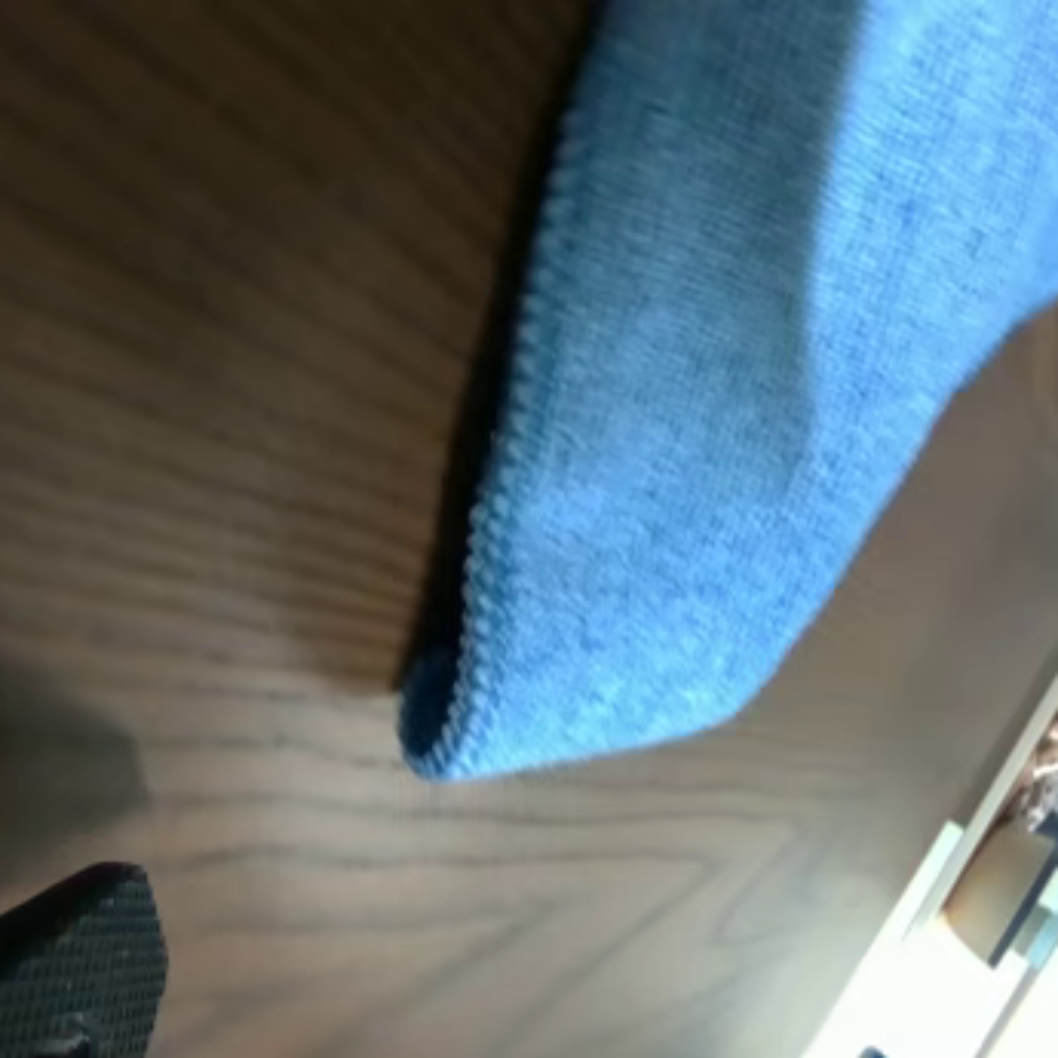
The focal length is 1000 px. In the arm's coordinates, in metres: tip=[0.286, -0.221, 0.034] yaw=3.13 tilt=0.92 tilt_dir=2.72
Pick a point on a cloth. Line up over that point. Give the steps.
Cloth: at (851, 167)
Spot straight below the gripper: (291, 667)
Error right in the picture ≈ 0.081 m
Error up in the picture ≈ 0.039 m
Picture right, in the arm's axes = (cos(yaw), sin(yaw)) = (cos(3.13), sin(3.13)) = (-1.000, 0.012)
Picture up, in the arm's axes = (-sin(yaw), cos(yaw)) = (-0.012, -1.000)
Move = error right · picture right + error up · picture up = 0.081 · (-1.000, 0.012) + 0.039 · (-0.012, -1.000) = (-0.081, -0.038) m
New position = tip + move = (0.286, -0.221) + (-0.081, -0.038) = (0.205, -0.259) m
Distance to move = √((-0.081)² + (-0.038)²) = 0.089 m
Lined up before moving (within 0.02 m)? 0.089 ≥ 0.02, so no
